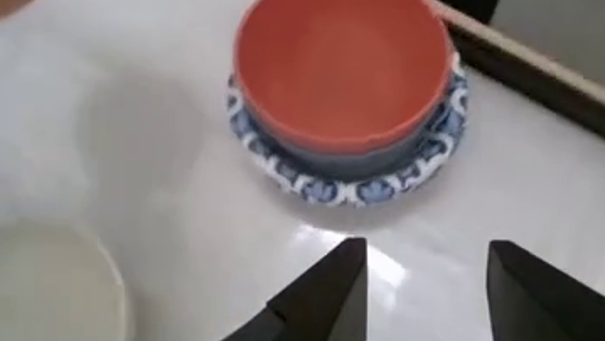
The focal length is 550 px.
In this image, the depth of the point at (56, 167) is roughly 47.1 centimeters.
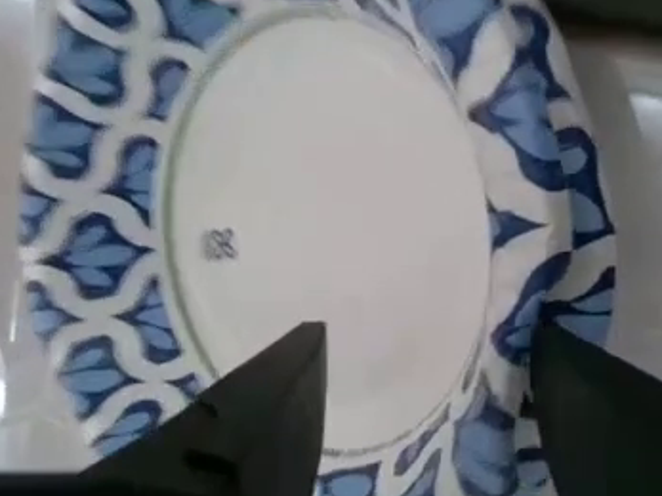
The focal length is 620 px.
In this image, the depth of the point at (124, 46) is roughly 19.9 centimeters.
